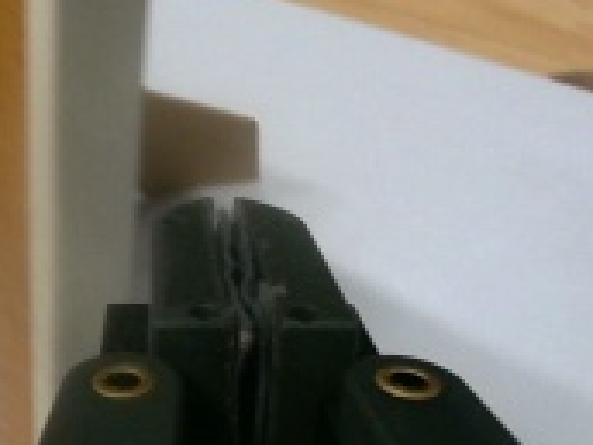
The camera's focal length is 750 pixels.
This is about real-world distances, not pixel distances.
Euclidean distance pixel 181,156 to pixel 39,294 - 21.6 centimetres
d(pixel 398,301, pixel 567,253) - 6.2 centimetres
sensor-to-pixel 129,429 distance - 6.3 centimetres
